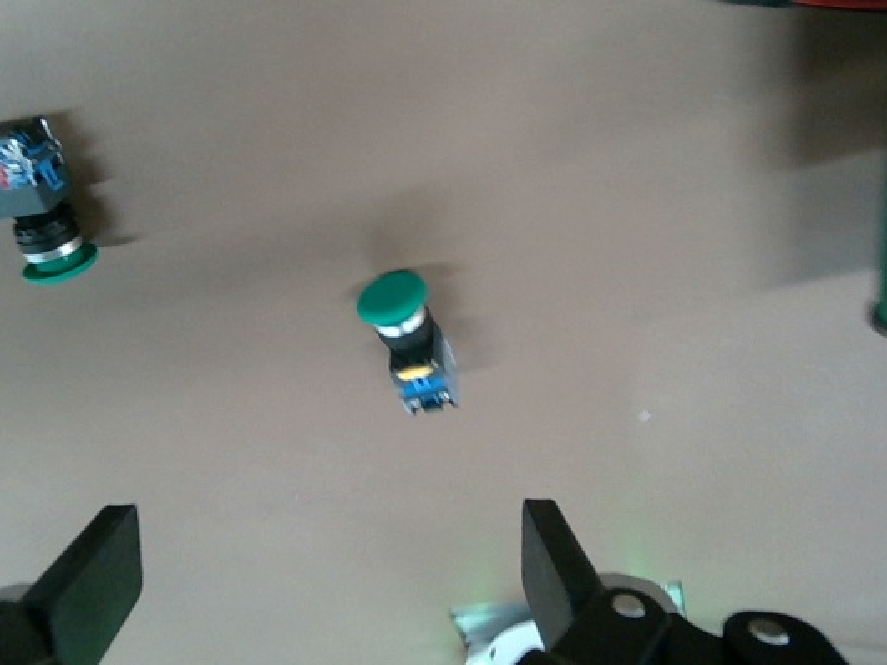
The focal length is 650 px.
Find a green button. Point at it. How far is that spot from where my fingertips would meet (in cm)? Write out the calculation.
Where the fingertips would meet: pixel (335, 516), depth ~ 16.4 cm
Green button: pixel (395, 296), depth ~ 33.5 cm
Ahead = object depth - fingertip depth = 33.5 - 16.4 = 17.1 cm
Right of the fingertips ~ 2.0 cm
Down from the fingertips ~ -4.9 cm
Straight-line distance = sqrt(ahead**2 + right**2 + down**2) = sqrt(17.1**2 + 2.0**2 + (-4.9)**2) = 17.9 cm
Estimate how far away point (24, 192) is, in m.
0.304
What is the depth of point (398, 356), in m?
0.348
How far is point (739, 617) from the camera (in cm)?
9.9
